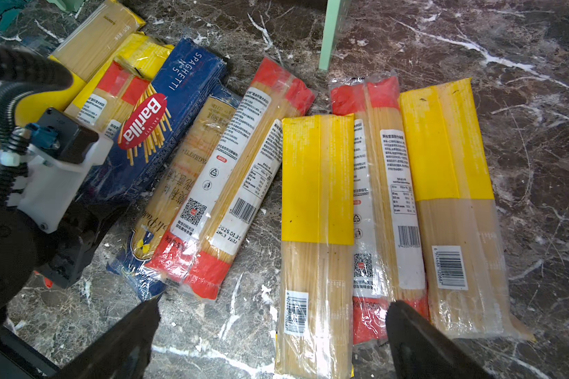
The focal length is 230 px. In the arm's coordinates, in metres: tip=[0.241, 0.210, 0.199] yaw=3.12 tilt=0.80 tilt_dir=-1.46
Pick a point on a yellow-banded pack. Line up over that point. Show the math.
Yellow-banded pack: at (317, 182)
Where the gripper would land: (289, 283)
Gap right in the picture: about 0.035 m
Gap up in the picture: about 0.100 m
Picture right, in the arm's axes = (cos(yaw), sin(yaw)) = (cos(3.12), sin(3.12)) = (-1.000, 0.022)
Picture up, in the arm's axes = (-sin(yaw), cos(yaw)) = (-0.022, -1.000)
Move = gap right * picture right + gap up * picture up = 0.035 * (-1.000, 0.022) + 0.100 * (-0.022, -1.000) = (-0.037, -0.099) m
Goal = tip + move = (0.241, 0.210) + (-0.037, -0.099) = (0.204, 0.111) m
Length of the move = sqrt((-0.037)^2 + (-0.099)^2) = 0.106 m
Lined up before the move (within 0.02 m)? 0.106 >= 0.02, so no
